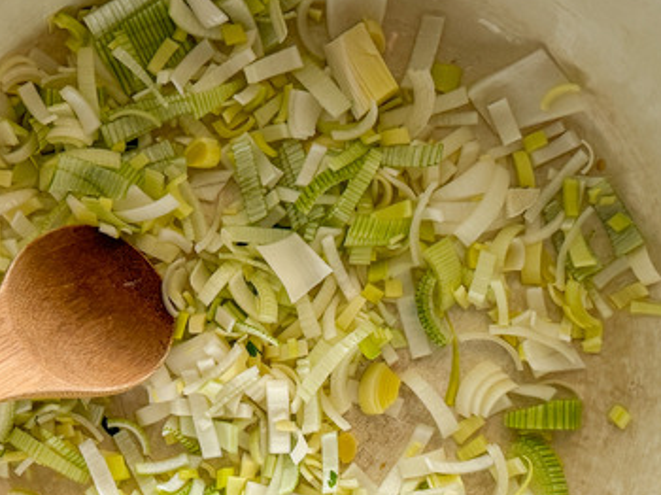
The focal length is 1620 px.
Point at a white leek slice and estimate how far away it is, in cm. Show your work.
Position in the image: (527, 89)
Endpoints: (467, 87), (586, 93)
Apparent size = √((586 − 467)² + (93 − 87)²) = 119 px
Physical size ≈ 3.9 cm
Depth = focal length × physical size / apparent size = 1620 × 3.9 / 119 = 53.1 cm
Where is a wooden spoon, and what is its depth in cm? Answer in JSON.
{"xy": [29, 346], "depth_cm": 49.4}
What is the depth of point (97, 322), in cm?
51.0
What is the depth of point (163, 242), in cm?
52.0
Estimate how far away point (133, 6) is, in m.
0.512
